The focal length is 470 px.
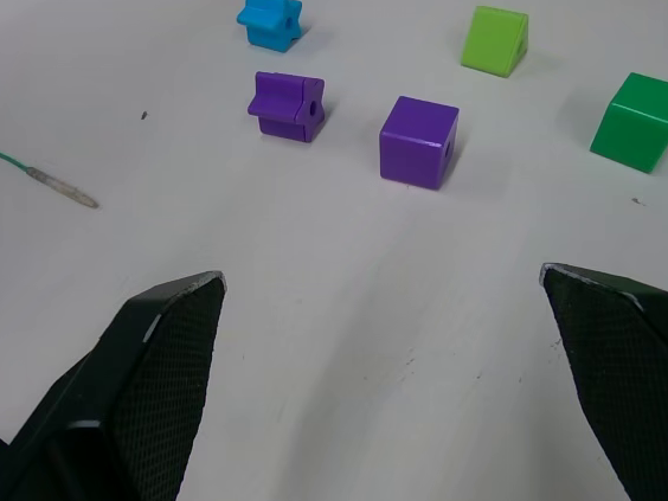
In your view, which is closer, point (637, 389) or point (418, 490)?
point (637, 389)

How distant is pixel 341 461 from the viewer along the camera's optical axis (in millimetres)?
153

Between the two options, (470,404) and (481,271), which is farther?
(481,271)

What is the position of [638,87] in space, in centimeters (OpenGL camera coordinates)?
(14.2, 7.6, -21.1)

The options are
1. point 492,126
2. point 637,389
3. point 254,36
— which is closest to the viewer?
point 637,389

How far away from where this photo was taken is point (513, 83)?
0.27 metres

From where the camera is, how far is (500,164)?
22.8 cm

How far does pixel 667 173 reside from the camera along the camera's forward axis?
0.21 meters

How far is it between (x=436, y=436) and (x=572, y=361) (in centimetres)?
7.4

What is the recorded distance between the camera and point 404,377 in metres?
0.17

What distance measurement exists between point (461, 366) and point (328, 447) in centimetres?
5.5

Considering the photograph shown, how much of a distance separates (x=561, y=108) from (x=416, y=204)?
4.18 inches

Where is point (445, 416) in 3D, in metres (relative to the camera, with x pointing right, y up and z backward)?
(0.038, -0.057, -0.158)

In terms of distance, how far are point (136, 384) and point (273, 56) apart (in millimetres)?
280

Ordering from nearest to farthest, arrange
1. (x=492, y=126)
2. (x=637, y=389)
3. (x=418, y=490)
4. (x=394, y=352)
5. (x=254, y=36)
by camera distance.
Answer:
(x=637, y=389) < (x=418, y=490) < (x=394, y=352) < (x=492, y=126) < (x=254, y=36)

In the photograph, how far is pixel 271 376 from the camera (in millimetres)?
173

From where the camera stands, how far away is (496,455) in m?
0.15

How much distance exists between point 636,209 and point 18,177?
0.32 metres

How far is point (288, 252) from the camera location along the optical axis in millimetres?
206

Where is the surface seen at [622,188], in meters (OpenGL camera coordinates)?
(0.134, 0.029, -0.211)

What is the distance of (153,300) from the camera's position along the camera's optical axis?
3.00 inches

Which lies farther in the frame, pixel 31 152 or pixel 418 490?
pixel 31 152

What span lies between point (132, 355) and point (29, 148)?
265 millimetres
